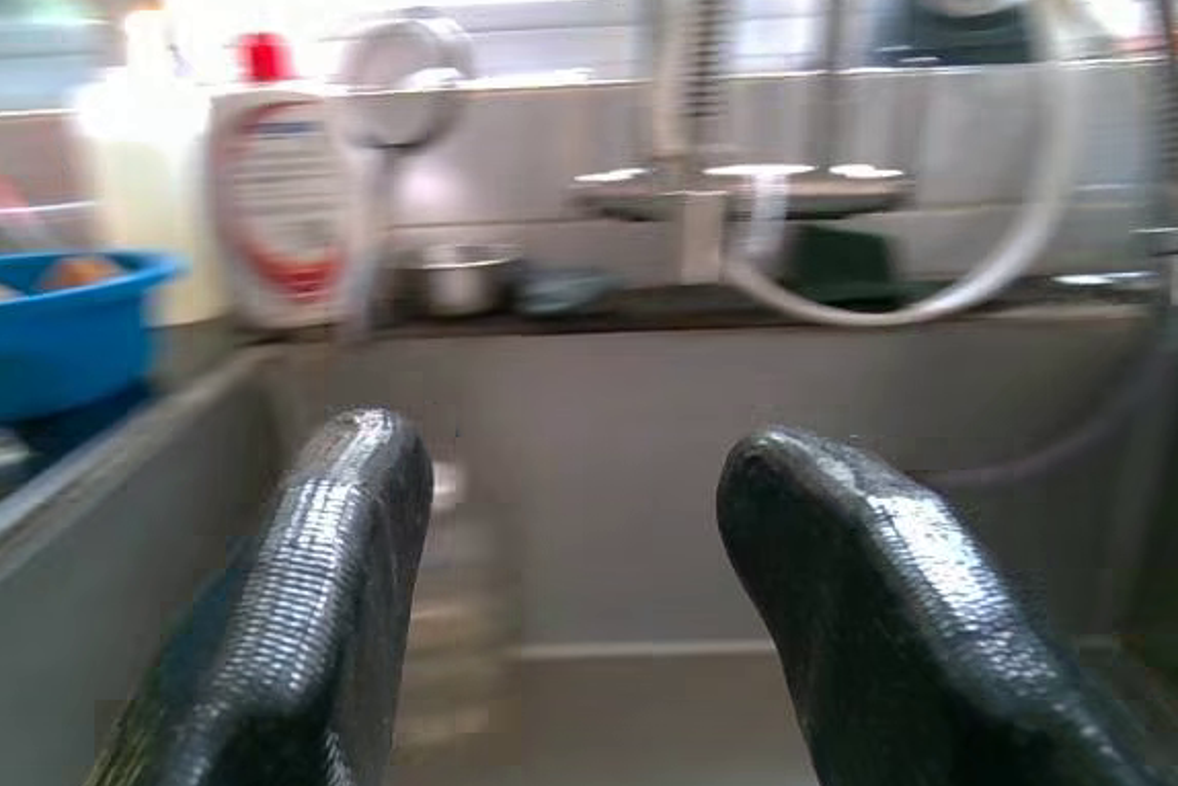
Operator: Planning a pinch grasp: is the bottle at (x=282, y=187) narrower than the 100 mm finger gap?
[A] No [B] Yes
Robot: B
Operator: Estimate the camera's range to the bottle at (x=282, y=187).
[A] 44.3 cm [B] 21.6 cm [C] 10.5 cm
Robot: A
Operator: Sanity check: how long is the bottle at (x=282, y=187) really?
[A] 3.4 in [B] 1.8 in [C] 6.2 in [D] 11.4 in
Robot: C
